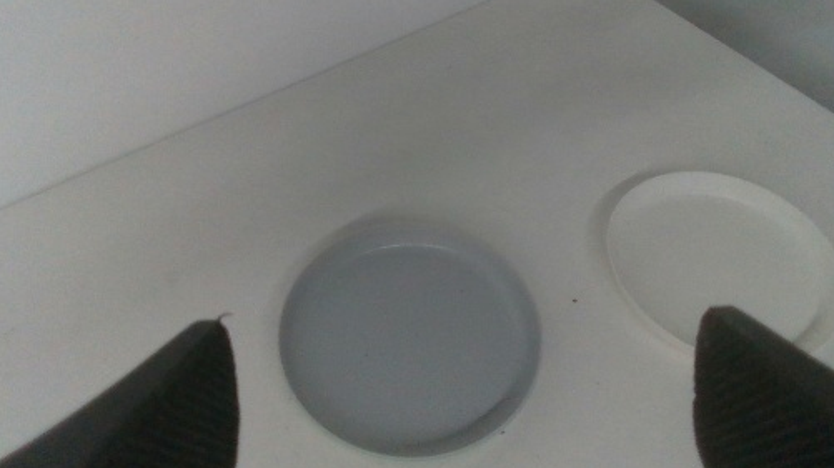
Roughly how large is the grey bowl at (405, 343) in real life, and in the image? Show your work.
Physical size ~ 18.3 cm
Opposite edges: (323, 426), (495, 254)
Size in the image = sqrt((495 - 323)**2 + (426 - 254)**2) = 243 px
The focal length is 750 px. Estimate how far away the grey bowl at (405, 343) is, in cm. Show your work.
Distance = focal length * physical size / size in the image = 750 * 18.3 / 243 = 56.5 cm
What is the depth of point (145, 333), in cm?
54.8
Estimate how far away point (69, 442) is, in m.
0.081
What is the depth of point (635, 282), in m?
0.594
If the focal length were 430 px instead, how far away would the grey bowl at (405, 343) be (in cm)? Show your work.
Distance = focal length * physical size / size in the image = 430 * 18.3 / 243 = 32.4 cm
